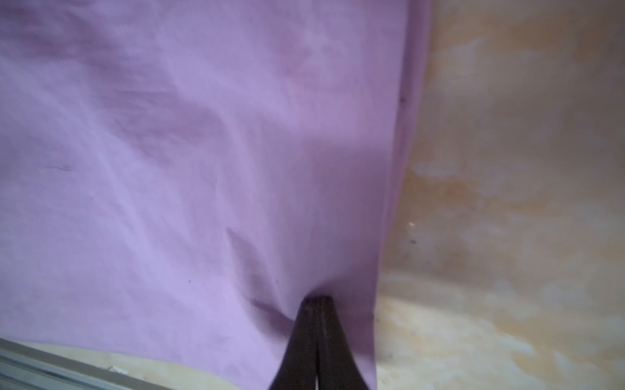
Q1. closer one? pixel 209,327 / pixel 152,188
A1. pixel 152,188

Q2. Who's closer to the camera, pixel 60,206 or pixel 161,31?
A2. pixel 161,31

Q3. what is distance between pixel 541,99 and pixel 209,327
I need it in centimetres.
A3. 17.6

Q4. What's the depth of pixel 499,59 in this frame in centimetres?
A4. 7.1

Q5. Give the depth of pixel 541,99 relative to the camera. I need it in centimetres.
A5. 7.3

